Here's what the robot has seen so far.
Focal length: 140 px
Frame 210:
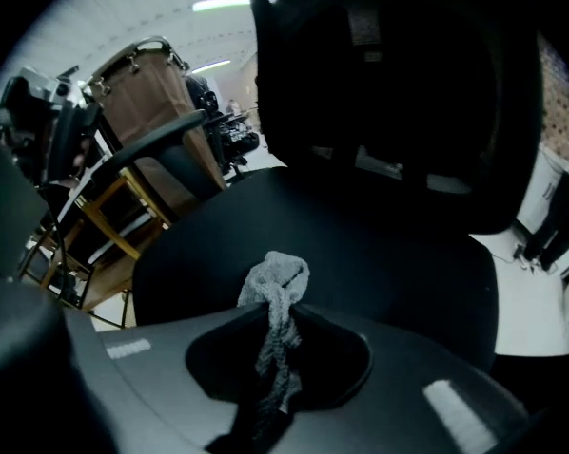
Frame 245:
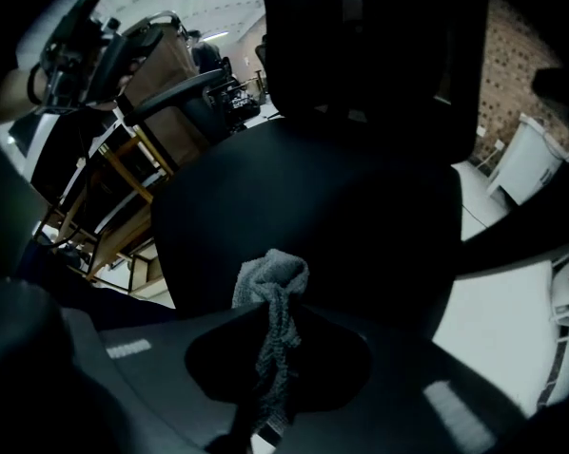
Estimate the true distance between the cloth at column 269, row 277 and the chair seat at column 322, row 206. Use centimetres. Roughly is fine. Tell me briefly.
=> That's roughly 10 centimeters.
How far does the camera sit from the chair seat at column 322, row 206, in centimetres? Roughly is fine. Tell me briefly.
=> It's about 16 centimeters away.
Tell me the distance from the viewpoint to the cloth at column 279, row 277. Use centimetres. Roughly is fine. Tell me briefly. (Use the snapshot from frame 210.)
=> 10 centimeters.
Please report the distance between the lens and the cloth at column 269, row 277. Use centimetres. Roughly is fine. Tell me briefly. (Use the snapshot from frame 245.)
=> 11 centimeters, roughly.
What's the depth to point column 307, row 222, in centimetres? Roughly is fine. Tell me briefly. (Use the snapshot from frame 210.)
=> Depth: 20 centimeters.
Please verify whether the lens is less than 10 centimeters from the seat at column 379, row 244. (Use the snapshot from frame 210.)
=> no
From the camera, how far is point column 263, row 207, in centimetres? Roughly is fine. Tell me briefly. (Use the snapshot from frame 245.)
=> It's about 18 centimeters away.
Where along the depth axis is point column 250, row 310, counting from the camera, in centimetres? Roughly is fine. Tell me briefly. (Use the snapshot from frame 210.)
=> Around 8 centimeters.
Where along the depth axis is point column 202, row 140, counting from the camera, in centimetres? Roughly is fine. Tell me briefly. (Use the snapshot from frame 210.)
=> It's 57 centimeters away.
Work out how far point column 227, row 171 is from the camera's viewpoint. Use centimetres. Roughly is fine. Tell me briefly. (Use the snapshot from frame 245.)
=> It's 24 centimeters away.
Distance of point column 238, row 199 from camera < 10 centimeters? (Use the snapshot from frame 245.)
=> no
